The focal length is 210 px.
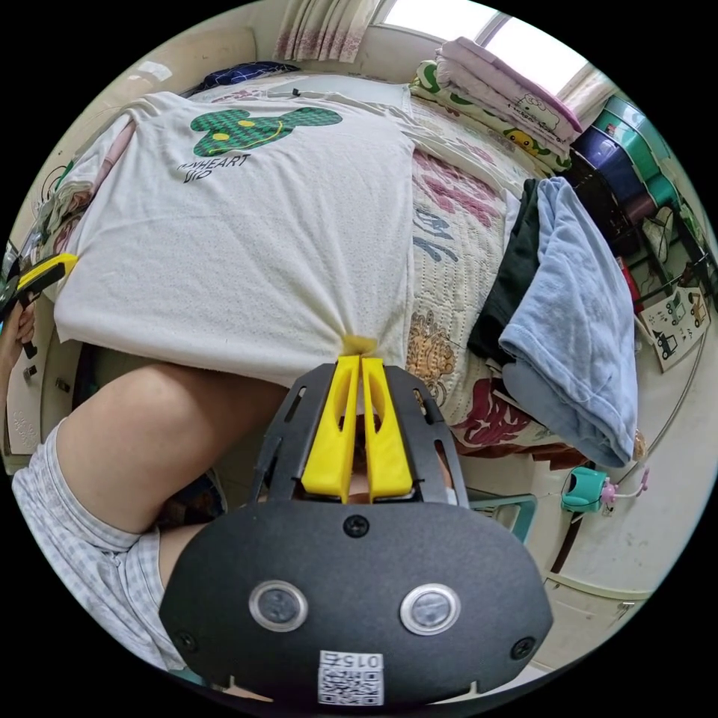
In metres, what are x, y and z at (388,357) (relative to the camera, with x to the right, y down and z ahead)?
(0.038, -0.008, 0.236)

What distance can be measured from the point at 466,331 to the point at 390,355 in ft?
0.452

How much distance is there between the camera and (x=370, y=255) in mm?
246

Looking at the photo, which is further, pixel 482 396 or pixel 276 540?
pixel 482 396

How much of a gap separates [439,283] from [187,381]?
0.362 meters

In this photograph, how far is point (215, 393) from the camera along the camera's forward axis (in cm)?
23.1

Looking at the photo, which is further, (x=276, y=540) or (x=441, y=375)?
(x=441, y=375)

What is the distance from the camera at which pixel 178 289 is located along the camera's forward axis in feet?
0.620

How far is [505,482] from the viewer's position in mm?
1025

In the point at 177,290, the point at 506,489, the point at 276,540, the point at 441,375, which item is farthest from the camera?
the point at 506,489

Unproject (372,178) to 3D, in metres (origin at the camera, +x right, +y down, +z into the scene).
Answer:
(0.030, -0.320, 0.277)

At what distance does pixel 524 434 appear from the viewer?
1.081 feet

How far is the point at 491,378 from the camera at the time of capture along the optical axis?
292mm

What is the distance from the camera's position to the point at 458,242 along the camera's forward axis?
316mm

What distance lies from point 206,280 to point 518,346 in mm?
383

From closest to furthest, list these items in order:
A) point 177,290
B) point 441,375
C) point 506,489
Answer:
point 177,290, point 441,375, point 506,489

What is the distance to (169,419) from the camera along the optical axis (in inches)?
6.86

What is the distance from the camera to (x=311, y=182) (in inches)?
9.81

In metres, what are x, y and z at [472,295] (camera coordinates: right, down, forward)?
(0.186, -0.109, 0.292)

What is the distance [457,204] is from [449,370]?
0.386 metres

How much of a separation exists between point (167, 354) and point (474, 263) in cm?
47.1

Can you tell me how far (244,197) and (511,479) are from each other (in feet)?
5.748
